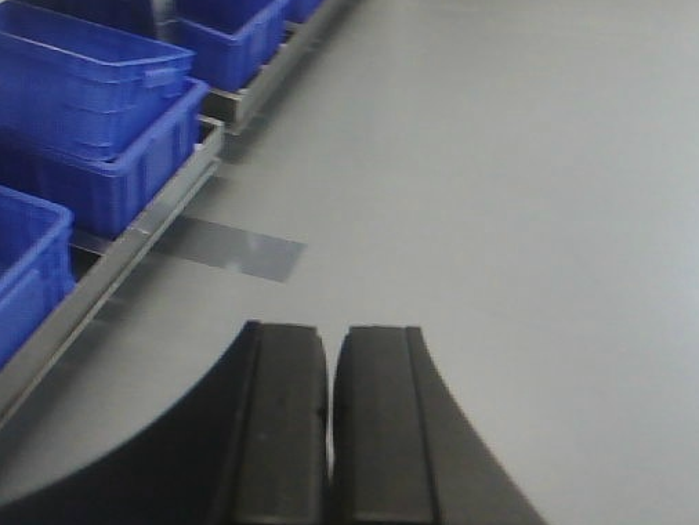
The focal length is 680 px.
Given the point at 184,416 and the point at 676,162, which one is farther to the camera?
the point at 676,162

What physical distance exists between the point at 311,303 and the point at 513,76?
1256 mm

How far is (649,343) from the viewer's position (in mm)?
1430

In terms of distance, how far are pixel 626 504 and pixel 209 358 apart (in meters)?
0.767

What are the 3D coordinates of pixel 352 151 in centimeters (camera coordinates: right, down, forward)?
(1.0, -31.5, 191.7)

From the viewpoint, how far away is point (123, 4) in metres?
1.492

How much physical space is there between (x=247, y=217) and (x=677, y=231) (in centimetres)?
103.6

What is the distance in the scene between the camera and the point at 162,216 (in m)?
1.355

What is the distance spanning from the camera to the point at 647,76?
2.298 m

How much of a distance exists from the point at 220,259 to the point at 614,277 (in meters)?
0.884

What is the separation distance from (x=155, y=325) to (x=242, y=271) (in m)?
0.231

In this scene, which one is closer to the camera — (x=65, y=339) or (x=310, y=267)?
(x=65, y=339)

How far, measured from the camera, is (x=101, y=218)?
1183mm

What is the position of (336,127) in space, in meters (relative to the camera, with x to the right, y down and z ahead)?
(-0.039, -0.401, 2.007)

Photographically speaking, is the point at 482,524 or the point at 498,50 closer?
the point at 482,524

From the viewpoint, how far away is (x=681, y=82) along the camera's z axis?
2288 mm

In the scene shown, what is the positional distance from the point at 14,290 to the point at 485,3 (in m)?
2.406

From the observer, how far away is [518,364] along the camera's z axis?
1375 millimetres

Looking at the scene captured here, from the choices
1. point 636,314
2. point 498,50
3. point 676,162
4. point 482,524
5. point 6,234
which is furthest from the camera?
point 498,50

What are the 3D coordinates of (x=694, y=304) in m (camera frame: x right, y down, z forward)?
(0.731, 0.087, 1.513)

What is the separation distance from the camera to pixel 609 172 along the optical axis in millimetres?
1872

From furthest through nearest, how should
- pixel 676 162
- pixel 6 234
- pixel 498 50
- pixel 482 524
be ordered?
1. pixel 498 50
2. pixel 676 162
3. pixel 6 234
4. pixel 482 524

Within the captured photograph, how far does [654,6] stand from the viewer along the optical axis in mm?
2970
